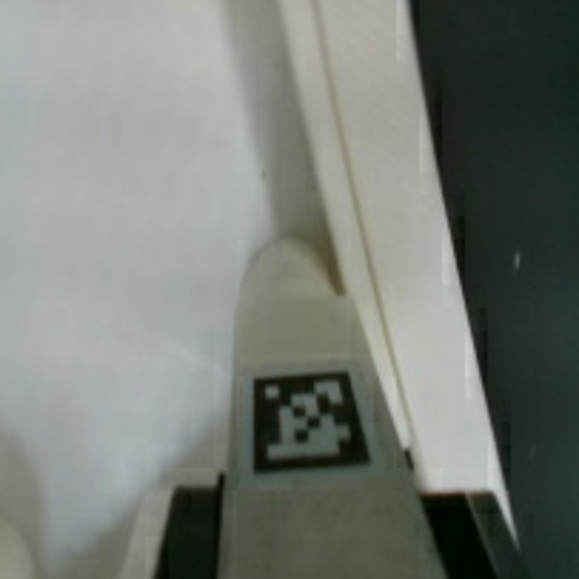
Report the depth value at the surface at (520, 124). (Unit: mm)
147 millimeters.
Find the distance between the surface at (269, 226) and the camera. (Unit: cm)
14.1 centimeters.
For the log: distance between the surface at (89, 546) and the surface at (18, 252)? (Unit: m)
0.060 meters.
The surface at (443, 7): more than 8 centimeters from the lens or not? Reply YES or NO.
YES.
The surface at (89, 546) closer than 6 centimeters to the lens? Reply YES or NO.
NO.
